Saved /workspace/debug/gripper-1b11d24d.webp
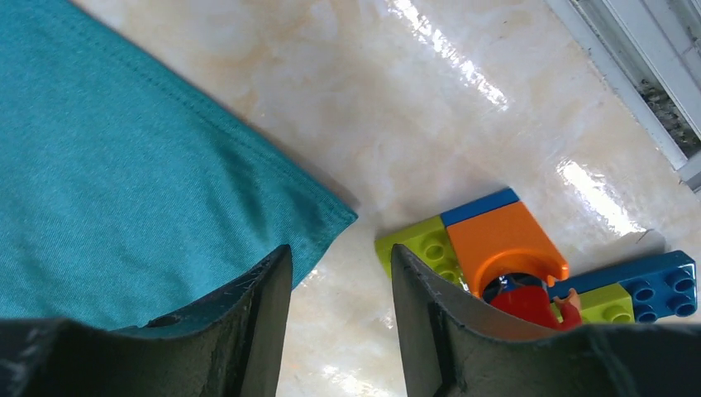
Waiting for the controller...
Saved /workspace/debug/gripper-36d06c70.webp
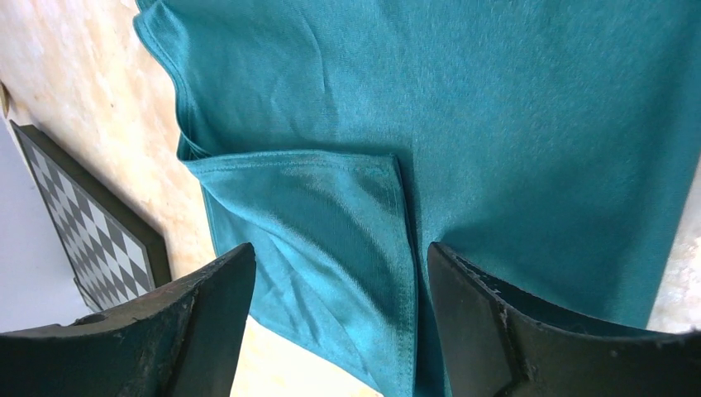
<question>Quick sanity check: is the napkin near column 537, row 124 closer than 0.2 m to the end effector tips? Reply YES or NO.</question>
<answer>YES.</answer>
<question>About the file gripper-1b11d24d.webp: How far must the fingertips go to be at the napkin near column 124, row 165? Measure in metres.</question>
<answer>Measured from the fingertips, the napkin near column 124, row 165 is 0.097 m away.</answer>
